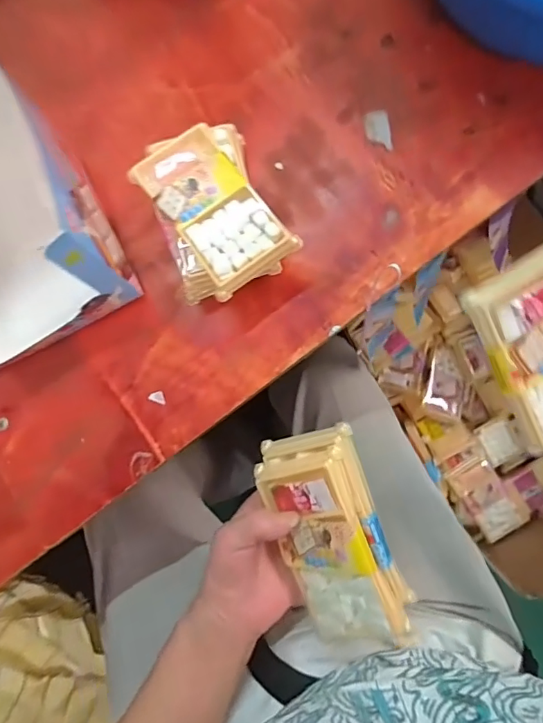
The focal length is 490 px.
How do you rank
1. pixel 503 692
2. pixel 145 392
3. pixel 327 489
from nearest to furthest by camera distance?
pixel 503 692 → pixel 327 489 → pixel 145 392

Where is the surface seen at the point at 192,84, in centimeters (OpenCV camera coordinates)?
(-7.6, -27.2, 46.5)

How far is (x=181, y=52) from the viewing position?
0.47m

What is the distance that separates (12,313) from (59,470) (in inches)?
5.38

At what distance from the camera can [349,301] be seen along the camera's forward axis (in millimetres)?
417

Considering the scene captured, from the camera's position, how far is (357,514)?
341 millimetres

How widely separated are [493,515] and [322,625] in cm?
52.2

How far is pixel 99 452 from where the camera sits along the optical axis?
421mm

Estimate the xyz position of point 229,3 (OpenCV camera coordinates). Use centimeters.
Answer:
(-4.2, -36.4, 47.2)

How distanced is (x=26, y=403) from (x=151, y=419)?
0.357ft

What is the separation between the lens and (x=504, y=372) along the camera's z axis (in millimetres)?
311

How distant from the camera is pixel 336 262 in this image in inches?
16.63

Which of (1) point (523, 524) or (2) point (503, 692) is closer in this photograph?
(2) point (503, 692)

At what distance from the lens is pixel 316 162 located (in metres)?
0.44

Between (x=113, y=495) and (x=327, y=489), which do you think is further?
(x=113, y=495)

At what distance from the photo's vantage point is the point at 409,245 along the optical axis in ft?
1.37

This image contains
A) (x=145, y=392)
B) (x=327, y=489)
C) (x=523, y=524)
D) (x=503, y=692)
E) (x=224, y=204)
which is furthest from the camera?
(x=523, y=524)

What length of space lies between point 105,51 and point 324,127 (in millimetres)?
234

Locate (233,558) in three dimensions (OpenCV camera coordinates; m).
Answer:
(-0.025, 0.138, 0.361)

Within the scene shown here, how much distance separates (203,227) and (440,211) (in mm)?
211

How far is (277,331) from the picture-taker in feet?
1.39

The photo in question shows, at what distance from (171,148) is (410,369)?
1.793 feet
